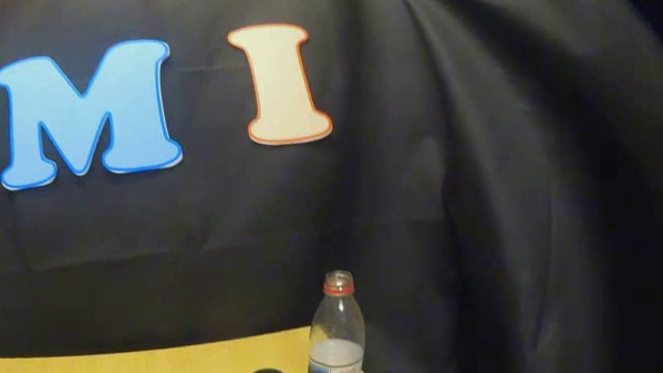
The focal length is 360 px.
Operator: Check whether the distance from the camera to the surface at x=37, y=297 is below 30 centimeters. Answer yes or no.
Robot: no
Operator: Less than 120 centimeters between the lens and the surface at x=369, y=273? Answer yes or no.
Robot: yes
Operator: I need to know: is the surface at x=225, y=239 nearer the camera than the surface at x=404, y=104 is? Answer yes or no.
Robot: yes
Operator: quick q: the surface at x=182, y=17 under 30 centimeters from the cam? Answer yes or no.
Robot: no
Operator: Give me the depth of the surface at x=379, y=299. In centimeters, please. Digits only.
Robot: 69
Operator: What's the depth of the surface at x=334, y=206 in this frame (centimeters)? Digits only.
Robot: 70
